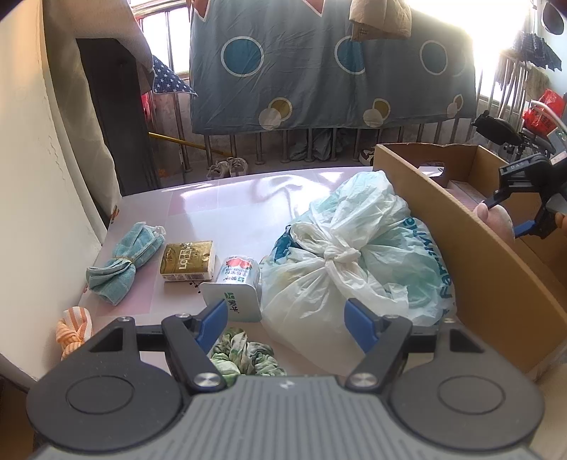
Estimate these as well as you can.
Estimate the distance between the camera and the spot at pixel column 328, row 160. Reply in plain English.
It's roughly 149.4 cm from the lens.
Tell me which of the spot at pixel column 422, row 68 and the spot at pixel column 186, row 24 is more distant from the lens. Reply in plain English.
The spot at pixel column 422, row 68 is further away.
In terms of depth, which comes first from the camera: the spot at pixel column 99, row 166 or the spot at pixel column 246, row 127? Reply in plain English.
It's the spot at pixel column 99, row 166.
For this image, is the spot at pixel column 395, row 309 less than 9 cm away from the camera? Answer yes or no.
no
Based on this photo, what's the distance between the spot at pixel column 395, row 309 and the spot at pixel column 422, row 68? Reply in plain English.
It's about 151.6 cm.
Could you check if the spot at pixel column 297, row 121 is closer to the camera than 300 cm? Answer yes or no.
yes
